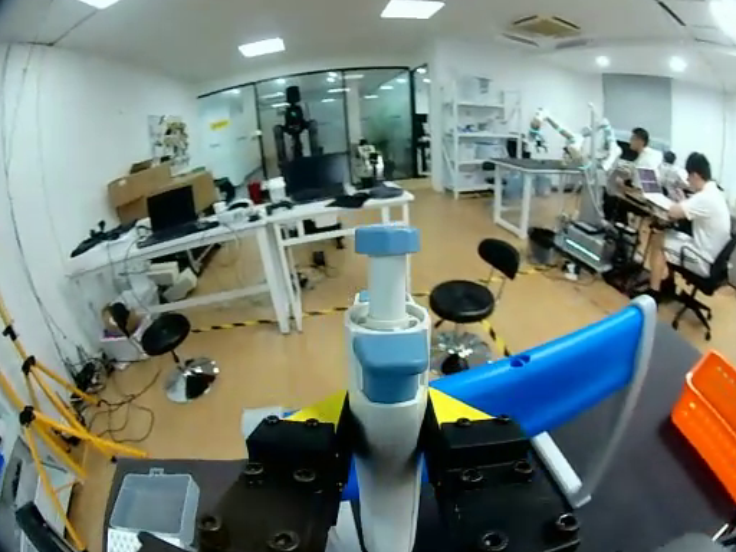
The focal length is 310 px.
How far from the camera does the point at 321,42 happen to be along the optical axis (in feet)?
11.643

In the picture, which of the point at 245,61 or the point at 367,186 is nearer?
the point at 367,186

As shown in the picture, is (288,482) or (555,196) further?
(555,196)

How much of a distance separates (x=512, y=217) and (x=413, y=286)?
198.6 centimetres

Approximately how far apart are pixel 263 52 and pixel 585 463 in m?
4.997

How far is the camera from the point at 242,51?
311.0 centimetres

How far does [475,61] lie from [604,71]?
8.801 ft

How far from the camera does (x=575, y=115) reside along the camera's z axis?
158.75 inches

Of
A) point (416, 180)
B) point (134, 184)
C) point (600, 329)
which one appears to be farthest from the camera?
point (416, 180)

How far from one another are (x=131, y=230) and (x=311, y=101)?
14.162ft

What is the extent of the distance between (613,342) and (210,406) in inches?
66.58

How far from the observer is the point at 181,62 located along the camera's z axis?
110.87 inches

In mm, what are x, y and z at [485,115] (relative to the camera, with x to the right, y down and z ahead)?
(1741, -2445, 3927)

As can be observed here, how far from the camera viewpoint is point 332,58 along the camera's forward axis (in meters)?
4.353

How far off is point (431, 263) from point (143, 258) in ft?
7.032

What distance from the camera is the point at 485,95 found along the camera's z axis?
12.123 ft

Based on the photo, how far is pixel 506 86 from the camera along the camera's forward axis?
3.756m

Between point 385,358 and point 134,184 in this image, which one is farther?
point 134,184

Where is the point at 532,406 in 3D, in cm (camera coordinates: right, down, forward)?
(9.9, 7.9, 15.3)

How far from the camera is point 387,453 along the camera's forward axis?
8.9 centimetres

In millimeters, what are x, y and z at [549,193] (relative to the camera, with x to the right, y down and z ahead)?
(3027, -1403, 4336)

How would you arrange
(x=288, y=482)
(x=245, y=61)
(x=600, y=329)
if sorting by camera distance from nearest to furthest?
(x=288, y=482) < (x=600, y=329) < (x=245, y=61)

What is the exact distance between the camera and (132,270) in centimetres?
210.7
